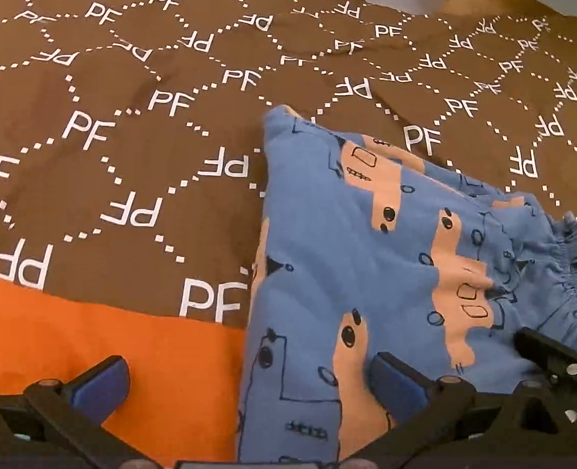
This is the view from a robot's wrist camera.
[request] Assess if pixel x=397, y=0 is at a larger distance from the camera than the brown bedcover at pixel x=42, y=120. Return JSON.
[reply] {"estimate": true}
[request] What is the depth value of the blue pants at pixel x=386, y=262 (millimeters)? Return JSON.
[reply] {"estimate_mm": 181}
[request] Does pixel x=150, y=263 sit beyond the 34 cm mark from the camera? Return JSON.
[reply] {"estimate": false}
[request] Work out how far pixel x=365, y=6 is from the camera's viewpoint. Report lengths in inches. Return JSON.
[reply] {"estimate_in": 17}
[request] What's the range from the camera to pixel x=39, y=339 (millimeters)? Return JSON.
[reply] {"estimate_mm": 137}
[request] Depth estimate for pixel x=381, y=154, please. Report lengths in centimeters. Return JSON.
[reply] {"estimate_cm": 25}
